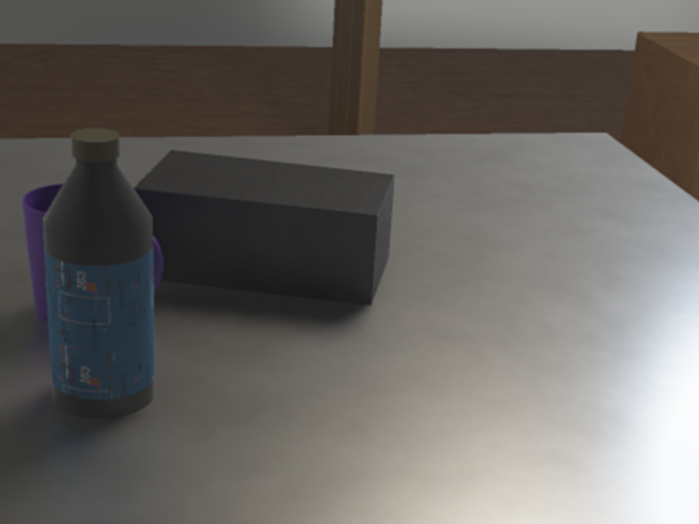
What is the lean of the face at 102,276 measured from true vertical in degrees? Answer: roughly 0°
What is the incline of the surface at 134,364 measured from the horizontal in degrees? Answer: roughly 90°
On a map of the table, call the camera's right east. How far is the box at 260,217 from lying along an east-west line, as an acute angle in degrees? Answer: roughly 9°
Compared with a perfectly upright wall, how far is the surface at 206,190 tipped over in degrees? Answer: roughly 88°
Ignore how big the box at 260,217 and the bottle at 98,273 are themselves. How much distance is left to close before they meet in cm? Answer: roughly 16.3 cm
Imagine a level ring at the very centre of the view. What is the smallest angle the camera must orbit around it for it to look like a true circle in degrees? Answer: roughly 67°
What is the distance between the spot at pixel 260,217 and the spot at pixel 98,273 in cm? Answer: roughly 24.0 cm
